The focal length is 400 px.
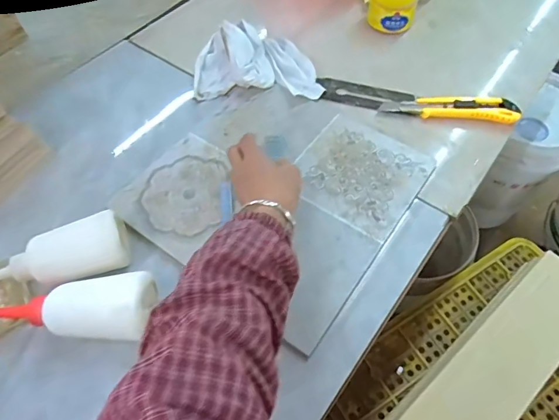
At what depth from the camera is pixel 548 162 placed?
3.155 ft

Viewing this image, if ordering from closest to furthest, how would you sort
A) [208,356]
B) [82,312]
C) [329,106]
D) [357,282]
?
[208,356] → [82,312] → [357,282] → [329,106]

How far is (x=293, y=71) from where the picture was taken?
24.22 inches

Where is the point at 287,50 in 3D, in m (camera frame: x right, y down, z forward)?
(0.013, -0.253, 0.636)

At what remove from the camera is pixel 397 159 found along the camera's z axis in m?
0.518

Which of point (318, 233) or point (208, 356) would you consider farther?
point (318, 233)

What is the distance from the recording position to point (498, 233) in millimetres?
1217

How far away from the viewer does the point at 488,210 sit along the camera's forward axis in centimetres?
117.3

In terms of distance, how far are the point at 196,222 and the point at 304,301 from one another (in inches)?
6.27

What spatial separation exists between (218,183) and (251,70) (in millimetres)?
187

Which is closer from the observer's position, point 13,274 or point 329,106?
point 13,274

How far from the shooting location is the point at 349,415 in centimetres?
71.0

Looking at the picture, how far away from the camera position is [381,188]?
0.493m

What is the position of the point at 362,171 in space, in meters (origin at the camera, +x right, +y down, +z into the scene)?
(0.106, -0.049, 0.508)

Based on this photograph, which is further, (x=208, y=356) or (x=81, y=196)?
(x=81, y=196)

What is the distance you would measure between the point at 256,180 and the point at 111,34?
1.583 ft

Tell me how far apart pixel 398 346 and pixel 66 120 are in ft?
2.301

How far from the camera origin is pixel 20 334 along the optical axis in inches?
16.08

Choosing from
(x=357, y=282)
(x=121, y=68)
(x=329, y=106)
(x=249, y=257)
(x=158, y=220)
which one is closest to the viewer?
(x=249, y=257)

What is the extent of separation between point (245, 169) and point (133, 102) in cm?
28.0

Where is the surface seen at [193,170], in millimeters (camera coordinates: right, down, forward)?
(-110, -50, 514)

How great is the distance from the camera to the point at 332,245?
1.490 feet

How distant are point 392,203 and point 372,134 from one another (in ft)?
0.370
